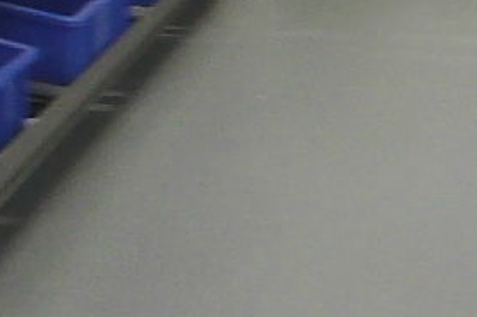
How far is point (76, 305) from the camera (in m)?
1.488
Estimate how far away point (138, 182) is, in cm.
186.5
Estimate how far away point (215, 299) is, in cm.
149.9
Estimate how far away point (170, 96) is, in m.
2.283
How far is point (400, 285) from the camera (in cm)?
153.5
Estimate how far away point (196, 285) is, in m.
1.539
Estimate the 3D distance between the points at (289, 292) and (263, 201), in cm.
33.7
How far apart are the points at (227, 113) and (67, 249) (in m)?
0.644
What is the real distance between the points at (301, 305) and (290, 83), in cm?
93.7
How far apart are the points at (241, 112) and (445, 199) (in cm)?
66.1
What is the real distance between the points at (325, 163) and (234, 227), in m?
0.313
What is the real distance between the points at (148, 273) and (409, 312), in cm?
49.2
